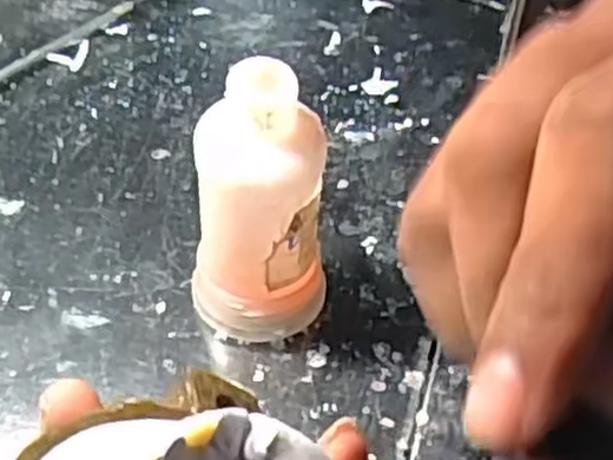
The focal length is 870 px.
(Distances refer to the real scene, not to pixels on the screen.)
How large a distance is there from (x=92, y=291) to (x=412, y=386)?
112 mm

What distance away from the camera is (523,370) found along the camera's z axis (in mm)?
123

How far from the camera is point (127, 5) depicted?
0.40 metres

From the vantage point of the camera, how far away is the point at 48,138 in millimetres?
343

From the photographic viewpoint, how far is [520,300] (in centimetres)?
12.5

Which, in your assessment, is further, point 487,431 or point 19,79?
point 19,79

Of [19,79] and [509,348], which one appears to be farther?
[19,79]

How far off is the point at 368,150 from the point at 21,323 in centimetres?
14.9

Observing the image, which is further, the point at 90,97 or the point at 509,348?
the point at 90,97

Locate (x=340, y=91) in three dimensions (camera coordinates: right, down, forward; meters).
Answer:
(0.014, -0.058, 0.370)

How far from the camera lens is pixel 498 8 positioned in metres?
0.42

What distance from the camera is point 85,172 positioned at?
1.086ft

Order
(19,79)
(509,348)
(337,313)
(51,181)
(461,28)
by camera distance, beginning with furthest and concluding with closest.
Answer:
(461,28) > (19,79) > (51,181) > (337,313) > (509,348)

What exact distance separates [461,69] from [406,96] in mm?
33

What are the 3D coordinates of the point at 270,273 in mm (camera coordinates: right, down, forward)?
(-11, 13, 263)

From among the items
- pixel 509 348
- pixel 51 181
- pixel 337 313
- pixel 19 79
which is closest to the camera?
pixel 509 348

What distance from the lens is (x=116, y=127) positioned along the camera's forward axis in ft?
1.14

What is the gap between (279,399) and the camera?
10.50 inches

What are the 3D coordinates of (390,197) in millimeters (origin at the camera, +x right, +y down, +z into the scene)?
(32, -12, 329)

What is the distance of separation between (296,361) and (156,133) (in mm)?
120

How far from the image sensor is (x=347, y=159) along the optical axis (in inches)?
13.50

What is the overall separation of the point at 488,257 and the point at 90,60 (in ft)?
0.91

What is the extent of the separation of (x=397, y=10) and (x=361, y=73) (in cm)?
5.3
